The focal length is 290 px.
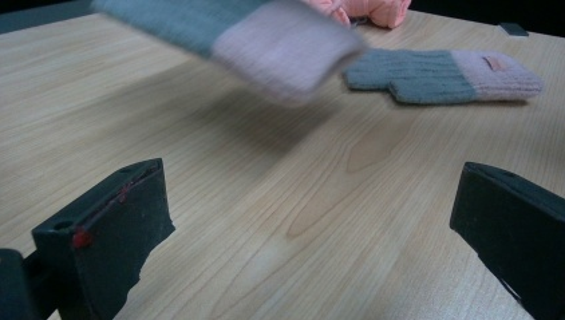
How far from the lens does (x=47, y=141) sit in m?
0.204

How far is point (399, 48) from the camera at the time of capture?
330 mm

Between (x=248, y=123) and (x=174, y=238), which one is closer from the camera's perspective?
(x=174, y=238)

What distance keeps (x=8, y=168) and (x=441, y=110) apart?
12.16 inches

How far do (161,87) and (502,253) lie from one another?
268 mm

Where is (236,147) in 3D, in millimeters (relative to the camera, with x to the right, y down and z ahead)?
(-31, -8, 198)

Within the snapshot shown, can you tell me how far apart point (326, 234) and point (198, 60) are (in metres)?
0.242

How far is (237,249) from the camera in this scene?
0.459ft

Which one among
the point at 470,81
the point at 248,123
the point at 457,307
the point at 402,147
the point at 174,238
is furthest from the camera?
the point at 470,81

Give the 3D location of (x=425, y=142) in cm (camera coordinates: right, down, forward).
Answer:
(9.9, -1.2, 20.2)

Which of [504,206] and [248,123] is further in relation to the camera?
[248,123]

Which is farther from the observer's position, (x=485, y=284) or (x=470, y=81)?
(x=470, y=81)

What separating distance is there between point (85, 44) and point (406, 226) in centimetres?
39.8

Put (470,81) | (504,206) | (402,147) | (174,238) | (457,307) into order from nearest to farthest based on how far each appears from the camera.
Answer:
(504,206), (457,307), (174,238), (402,147), (470,81)

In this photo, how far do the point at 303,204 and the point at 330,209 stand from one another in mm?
15

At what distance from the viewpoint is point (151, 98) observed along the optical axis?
0.248 metres

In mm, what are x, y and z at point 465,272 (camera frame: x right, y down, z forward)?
(83, 51, 131)

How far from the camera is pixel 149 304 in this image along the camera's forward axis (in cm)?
12.0

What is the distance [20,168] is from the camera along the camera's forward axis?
0.603 feet

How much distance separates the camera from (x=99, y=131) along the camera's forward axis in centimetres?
21.2

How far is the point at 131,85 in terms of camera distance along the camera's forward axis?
0.268 meters

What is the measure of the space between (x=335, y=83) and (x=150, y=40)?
238 mm

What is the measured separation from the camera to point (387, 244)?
5.57 inches
